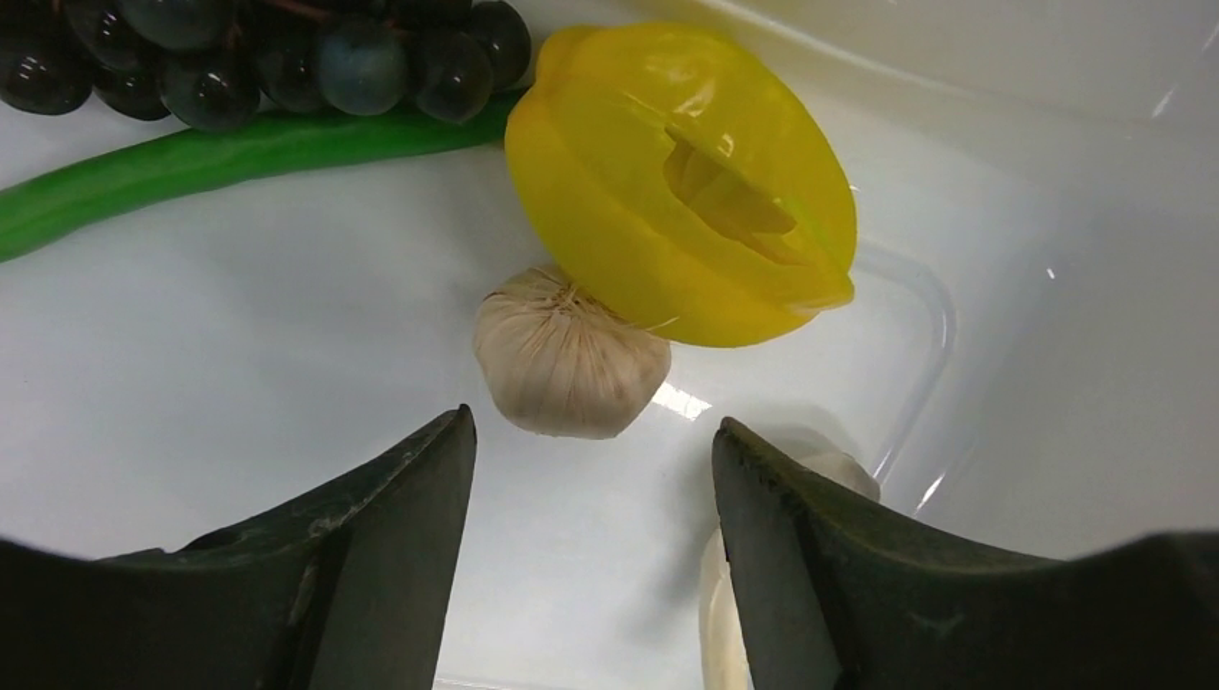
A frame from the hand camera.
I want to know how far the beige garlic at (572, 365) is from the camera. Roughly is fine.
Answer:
Its depth is about 0.14 meters.
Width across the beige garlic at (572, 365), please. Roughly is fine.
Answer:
Somewhere near 0.04 meters.
